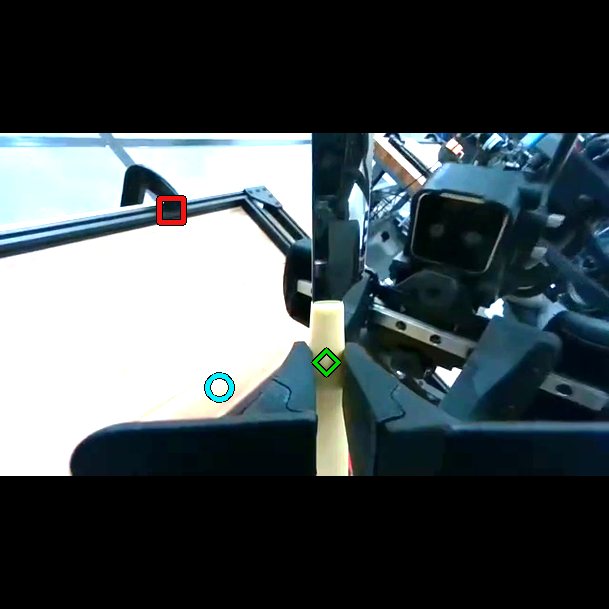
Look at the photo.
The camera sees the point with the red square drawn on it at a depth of 464mm.
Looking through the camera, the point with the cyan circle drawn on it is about 367mm away.
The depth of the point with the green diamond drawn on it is 97mm.
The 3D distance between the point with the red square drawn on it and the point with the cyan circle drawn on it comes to 279mm.
